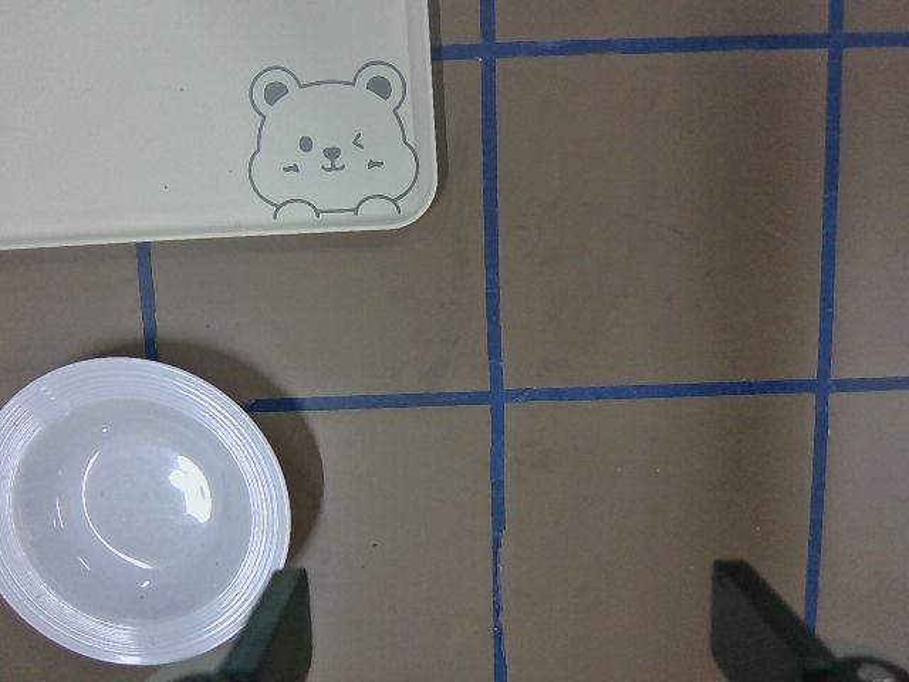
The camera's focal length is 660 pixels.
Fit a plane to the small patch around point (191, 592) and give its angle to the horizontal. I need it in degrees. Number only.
21
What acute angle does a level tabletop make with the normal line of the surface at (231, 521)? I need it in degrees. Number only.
65
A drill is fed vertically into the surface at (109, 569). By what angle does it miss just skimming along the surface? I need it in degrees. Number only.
68
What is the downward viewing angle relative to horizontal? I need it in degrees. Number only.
82
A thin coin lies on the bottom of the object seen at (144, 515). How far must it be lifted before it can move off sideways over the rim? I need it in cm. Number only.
2.4
